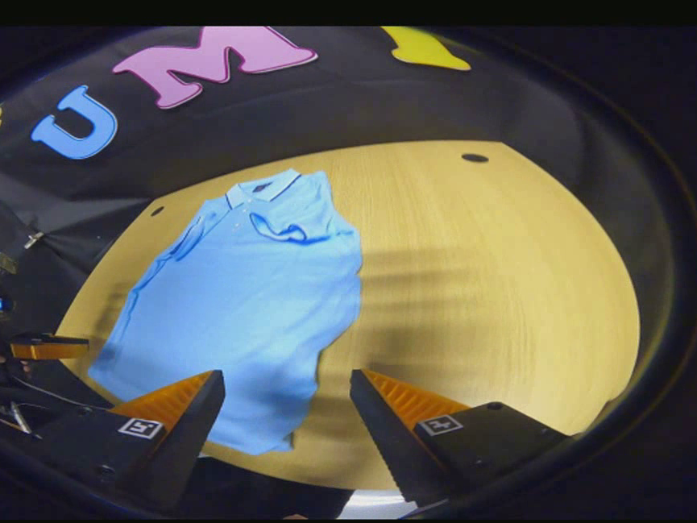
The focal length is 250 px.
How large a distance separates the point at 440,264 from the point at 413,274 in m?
0.04

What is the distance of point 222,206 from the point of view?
1.601ft

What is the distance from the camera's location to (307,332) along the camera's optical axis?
0.26 meters

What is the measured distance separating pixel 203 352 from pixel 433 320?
284 mm

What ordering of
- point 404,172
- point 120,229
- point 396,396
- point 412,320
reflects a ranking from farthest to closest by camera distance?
point 120,229, point 404,172, point 412,320, point 396,396

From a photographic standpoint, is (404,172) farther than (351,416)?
Yes

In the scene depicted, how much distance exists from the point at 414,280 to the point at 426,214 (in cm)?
13.7

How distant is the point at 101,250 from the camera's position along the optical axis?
61.1cm

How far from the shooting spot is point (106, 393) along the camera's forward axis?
0.18 metres

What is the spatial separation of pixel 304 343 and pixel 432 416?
0.19 meters

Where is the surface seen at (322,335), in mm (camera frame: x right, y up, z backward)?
(-26, -91, -255)

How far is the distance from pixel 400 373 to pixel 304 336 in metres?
0.12

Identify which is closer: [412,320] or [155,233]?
[412,320]

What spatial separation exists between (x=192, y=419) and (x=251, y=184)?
0.57 meters

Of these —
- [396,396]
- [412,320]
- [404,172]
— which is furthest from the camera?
[404,172]

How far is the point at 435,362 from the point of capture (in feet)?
0.72

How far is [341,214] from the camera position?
396 millimetres

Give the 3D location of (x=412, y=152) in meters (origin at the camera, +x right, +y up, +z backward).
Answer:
(0.176, 0.300, -0.516)

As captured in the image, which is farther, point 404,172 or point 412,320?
point 404,172

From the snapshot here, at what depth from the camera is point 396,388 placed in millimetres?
117

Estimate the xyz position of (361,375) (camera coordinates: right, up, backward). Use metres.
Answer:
(0.012, -0.080, -0.138)

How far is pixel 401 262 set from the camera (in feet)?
1.01

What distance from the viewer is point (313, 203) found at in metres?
0.43
